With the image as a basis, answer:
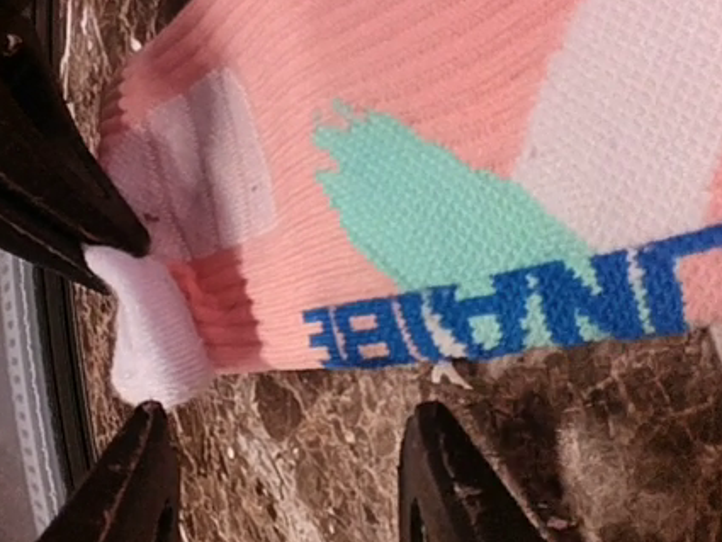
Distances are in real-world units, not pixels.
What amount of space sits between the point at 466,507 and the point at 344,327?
4.5cm

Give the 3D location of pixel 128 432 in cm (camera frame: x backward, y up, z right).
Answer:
(-6.7, -2.1, -2.9)

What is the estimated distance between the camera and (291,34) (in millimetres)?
95

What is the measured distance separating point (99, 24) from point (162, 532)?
0.20 m

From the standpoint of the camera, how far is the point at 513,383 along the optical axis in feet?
0.31

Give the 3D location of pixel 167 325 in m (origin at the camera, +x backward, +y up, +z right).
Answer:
(-0.118, -0.012, -0.041)

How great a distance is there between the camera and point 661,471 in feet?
0.26

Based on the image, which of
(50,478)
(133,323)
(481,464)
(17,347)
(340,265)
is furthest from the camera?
(17,347)

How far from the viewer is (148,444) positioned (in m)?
0.07

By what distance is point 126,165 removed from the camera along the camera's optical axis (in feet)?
0.44

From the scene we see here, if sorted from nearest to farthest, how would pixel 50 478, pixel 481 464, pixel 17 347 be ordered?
pixel 481 464 < pixel 50 478 < pixel 17 347

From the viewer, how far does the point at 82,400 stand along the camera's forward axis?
0.750 ft

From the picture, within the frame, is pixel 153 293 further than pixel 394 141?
Yes

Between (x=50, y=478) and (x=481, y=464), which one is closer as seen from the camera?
(x=481, y=464)

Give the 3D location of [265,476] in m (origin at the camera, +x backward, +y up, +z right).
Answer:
(-0.142, -0.053, -0.023)

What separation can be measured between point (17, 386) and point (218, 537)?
20.6cm

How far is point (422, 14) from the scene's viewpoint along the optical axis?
79mm

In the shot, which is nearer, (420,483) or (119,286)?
(420,483)

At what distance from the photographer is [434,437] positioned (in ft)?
0.23

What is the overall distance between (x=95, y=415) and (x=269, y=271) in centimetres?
15.3

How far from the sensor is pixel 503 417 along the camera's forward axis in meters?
0.10

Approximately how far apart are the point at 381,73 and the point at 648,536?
3.29 inches

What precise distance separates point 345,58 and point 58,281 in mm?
211
